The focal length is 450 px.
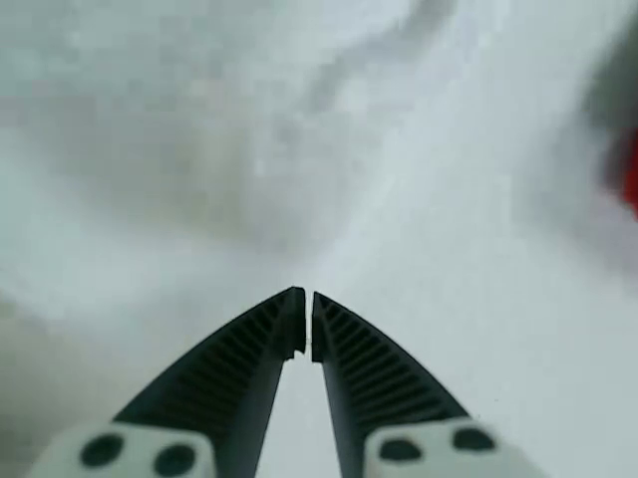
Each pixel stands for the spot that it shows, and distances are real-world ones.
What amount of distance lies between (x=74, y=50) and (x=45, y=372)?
107 millimetres

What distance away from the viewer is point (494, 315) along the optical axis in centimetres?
17.2

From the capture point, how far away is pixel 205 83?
0.142 meters

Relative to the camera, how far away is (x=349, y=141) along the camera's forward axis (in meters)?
0.152

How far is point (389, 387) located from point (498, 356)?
0.100 m

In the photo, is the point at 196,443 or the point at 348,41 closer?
the point at 196,443

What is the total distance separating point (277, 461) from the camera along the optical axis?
6.74 inches

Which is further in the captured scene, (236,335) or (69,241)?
(69,241)

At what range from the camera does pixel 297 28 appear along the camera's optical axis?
5.58 inches

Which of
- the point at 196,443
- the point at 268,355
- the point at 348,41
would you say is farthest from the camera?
the point at 348,41

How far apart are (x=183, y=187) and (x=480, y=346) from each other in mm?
124

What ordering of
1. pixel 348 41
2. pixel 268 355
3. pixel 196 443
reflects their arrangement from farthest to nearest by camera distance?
1. pixel 348 41
2. pixel 268 355
3. pixel 196 443

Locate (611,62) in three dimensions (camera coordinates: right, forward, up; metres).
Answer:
(0.098, 0.157, 0.062)

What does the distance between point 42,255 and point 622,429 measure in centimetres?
23.3

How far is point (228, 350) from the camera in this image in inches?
4.03

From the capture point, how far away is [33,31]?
0.133m

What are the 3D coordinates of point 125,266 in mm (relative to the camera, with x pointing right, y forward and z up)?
(-69, 151, -9)

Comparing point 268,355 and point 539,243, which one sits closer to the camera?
point 268,355

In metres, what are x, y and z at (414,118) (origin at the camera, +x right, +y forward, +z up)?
(0.029, 0.153, 0.041)

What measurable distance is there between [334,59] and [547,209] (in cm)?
9.4

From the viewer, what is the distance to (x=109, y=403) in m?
0.160

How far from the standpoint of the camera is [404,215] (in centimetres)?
16.0

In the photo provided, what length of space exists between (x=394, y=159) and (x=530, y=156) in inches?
1.96
